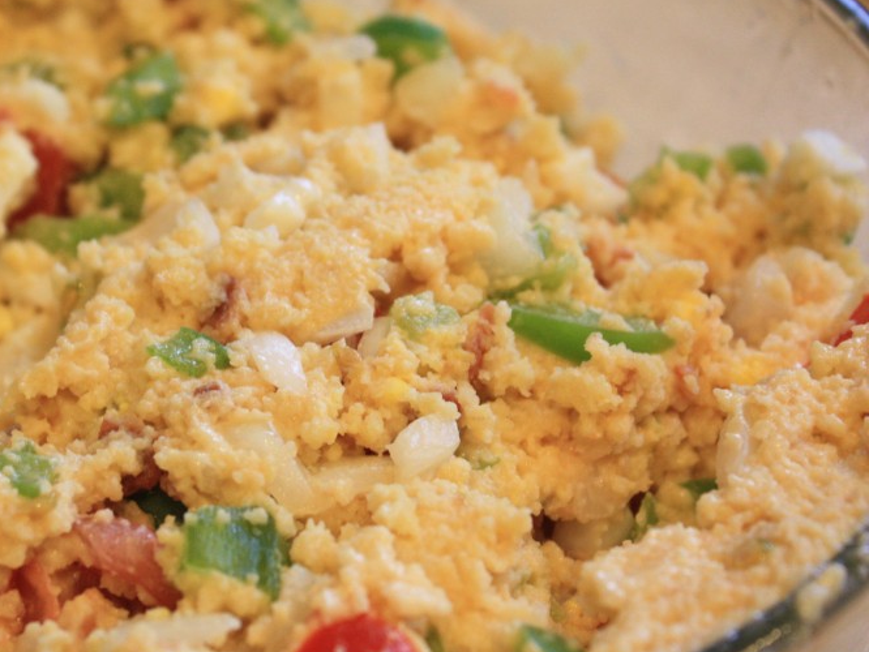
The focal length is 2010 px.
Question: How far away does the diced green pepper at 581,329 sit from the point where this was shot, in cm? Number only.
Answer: 23.4

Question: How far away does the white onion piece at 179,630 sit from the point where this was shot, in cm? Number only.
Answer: 20.5

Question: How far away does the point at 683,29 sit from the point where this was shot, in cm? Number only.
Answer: 30.4

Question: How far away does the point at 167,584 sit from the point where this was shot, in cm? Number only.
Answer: 21.4

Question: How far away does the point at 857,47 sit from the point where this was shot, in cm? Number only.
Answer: 26.3

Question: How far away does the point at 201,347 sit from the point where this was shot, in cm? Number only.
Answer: 23.1

